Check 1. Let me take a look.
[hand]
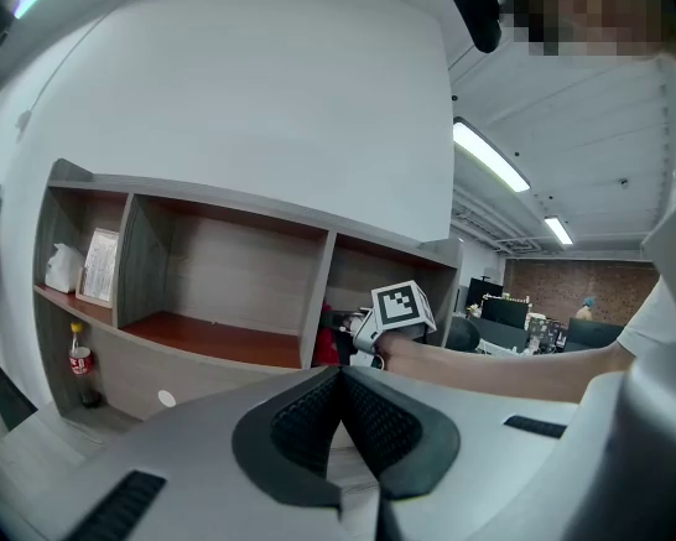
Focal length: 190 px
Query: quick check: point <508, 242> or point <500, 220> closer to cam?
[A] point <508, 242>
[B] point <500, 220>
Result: B
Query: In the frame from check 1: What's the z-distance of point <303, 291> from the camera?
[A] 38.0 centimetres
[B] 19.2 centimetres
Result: A
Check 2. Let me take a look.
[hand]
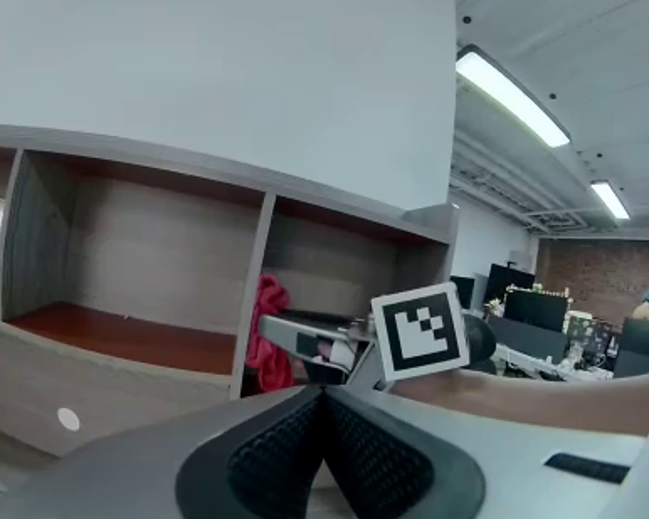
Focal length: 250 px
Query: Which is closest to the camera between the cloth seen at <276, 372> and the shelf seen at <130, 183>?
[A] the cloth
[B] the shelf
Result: A
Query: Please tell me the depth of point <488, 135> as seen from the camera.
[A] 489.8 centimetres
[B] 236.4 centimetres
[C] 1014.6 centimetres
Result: B
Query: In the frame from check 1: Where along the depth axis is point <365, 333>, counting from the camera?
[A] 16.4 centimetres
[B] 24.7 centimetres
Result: B
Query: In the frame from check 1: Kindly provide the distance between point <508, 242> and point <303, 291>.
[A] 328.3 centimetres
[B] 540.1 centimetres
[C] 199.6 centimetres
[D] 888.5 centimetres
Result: B
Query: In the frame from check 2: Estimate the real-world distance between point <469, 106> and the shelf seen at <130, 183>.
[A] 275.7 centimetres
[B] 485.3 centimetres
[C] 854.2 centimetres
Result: A
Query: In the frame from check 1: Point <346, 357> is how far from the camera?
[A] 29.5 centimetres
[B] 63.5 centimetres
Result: A
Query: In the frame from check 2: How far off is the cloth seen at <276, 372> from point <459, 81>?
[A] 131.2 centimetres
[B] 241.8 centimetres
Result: B
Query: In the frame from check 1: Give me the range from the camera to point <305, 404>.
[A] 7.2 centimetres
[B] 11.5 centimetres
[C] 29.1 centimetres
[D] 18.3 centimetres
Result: A
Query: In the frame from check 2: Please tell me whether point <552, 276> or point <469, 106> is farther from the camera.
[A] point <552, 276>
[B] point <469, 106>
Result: A
